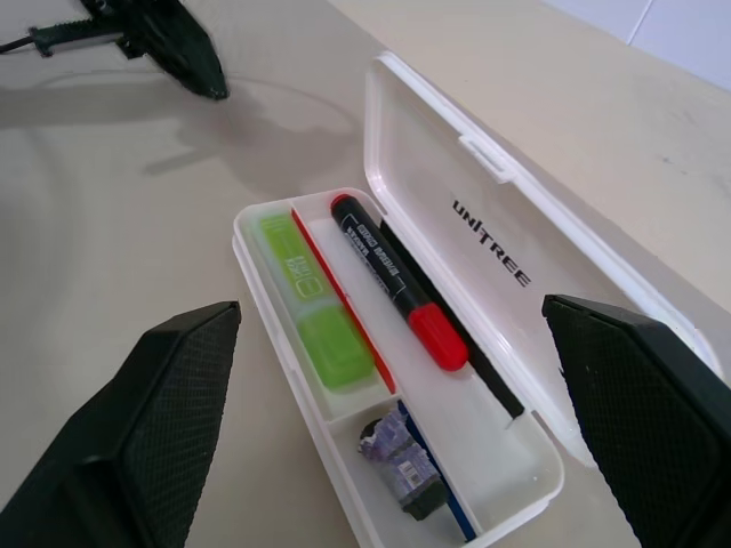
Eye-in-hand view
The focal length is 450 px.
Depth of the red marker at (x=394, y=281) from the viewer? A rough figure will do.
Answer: 24 centimetres
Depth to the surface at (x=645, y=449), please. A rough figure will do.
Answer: 7 centimetres
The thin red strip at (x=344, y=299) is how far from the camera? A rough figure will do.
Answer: 23 centimetres
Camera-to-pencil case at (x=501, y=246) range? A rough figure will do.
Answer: 21 centimetres
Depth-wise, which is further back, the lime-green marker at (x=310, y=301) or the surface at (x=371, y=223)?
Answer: the surface at (x=371, y=223)
